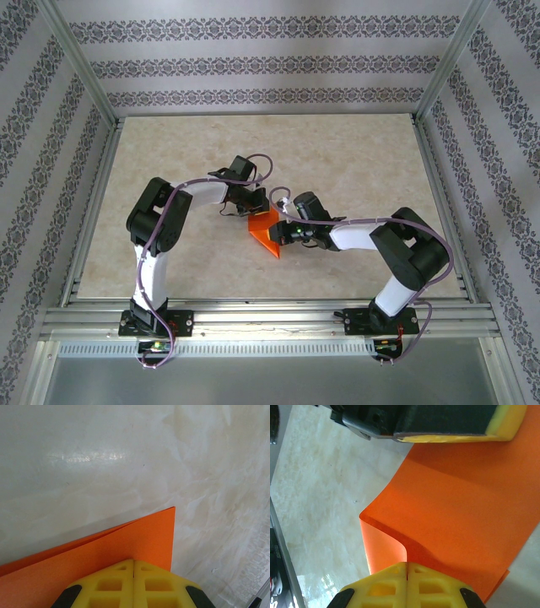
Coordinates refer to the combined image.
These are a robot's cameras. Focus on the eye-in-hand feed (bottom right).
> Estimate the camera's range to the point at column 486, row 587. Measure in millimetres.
91 mm
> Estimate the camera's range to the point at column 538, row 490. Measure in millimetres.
82 mm
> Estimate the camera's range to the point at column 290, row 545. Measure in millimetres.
310 mm
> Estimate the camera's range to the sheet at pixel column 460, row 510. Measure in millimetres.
106 mm
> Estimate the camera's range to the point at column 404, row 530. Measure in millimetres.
130 mm
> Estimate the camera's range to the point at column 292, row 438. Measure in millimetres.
403 mm
